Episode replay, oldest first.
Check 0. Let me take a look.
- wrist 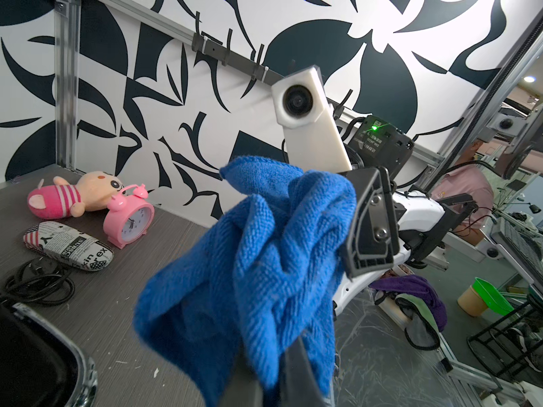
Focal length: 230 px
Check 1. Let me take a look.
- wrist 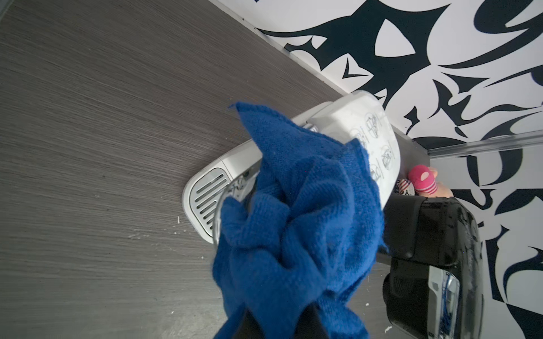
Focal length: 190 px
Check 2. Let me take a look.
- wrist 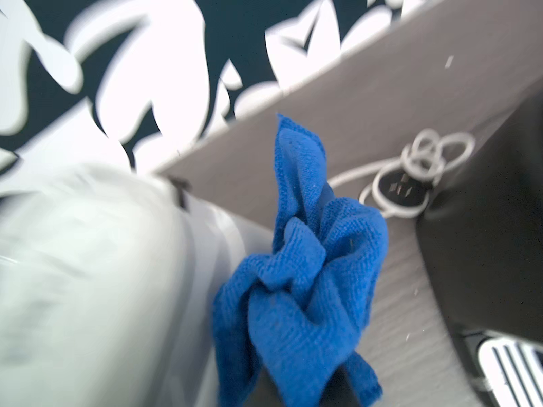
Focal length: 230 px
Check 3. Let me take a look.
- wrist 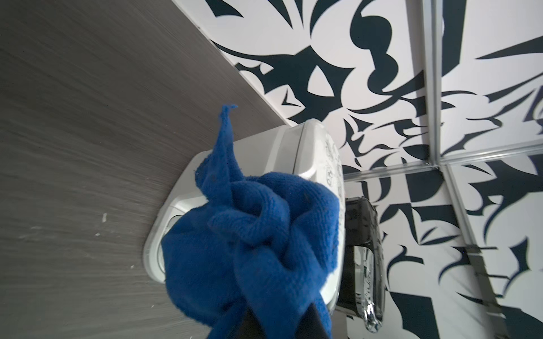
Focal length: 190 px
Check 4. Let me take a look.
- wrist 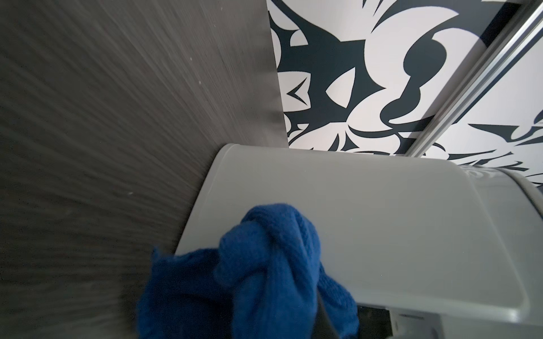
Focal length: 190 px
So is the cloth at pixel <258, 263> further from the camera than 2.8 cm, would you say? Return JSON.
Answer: {"value": true}
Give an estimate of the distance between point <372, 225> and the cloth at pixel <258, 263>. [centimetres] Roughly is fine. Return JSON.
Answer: {"value_cm": 9}
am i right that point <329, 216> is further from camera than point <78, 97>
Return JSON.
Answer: {"value": true}
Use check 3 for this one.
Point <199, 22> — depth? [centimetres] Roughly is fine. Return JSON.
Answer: {"value_cm": 41}
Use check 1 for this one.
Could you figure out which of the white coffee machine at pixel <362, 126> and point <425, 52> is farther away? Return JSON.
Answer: {"value": "point <425, 52>"}
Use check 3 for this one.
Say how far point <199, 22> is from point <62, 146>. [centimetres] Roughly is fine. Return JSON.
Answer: {"value_cm": 34}
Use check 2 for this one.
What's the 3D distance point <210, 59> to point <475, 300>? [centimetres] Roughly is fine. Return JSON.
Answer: {"value_cm": 40}
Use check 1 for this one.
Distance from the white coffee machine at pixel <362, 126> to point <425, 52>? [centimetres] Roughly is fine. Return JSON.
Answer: {"value_cm": 42}
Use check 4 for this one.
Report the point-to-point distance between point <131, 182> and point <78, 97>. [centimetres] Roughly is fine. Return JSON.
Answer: {"value_cm": 4}
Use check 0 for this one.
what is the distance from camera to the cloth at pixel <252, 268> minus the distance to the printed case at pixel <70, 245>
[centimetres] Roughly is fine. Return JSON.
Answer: {"value_cm": -38}
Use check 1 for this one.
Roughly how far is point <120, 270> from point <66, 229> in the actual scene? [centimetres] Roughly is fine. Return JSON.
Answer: {"value_cm": 8}
